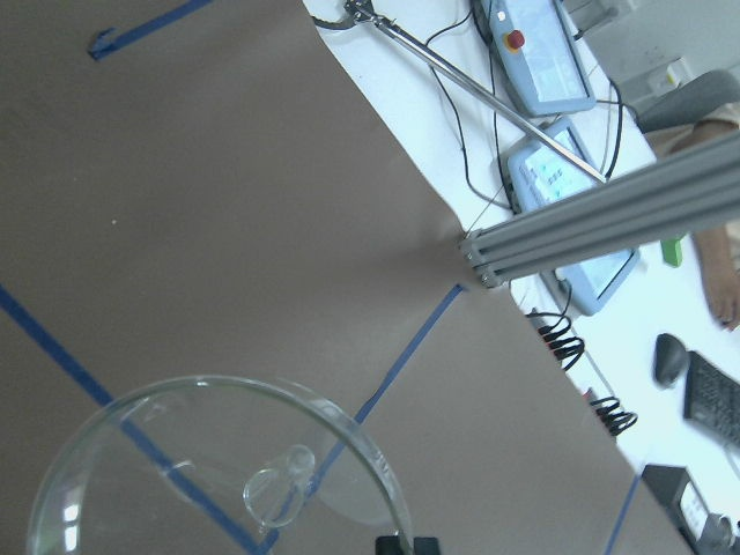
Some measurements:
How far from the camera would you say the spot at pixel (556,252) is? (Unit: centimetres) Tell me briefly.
Seen from the camera, the spot at pixel (556,252) lies at a depth of 56.4 centimetres.
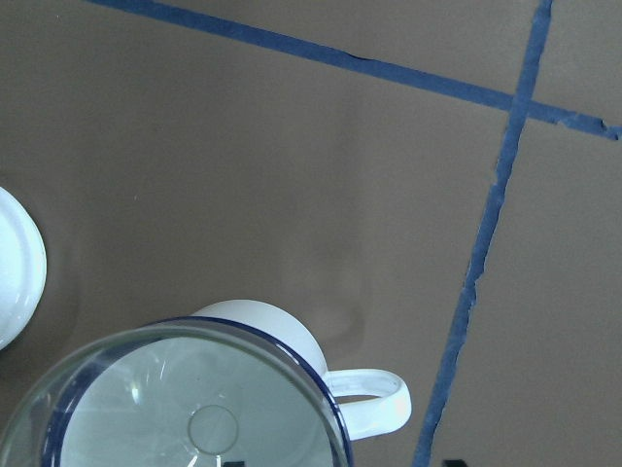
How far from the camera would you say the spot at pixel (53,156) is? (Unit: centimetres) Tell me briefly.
Seen from the camera, the spot at pixel (53,156) lies at a depth of 25.8 centimetres.
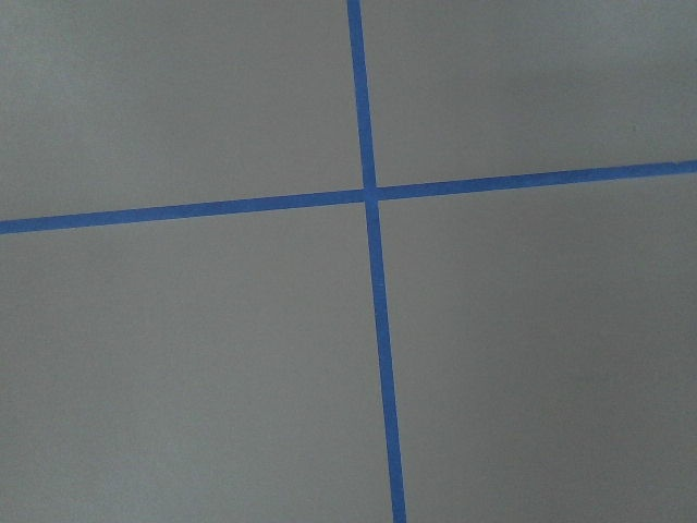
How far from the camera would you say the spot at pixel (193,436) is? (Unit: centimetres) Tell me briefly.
Seen from the camera, the spot at pixel (193,436) lies at a depth of 38.0 centimetres.
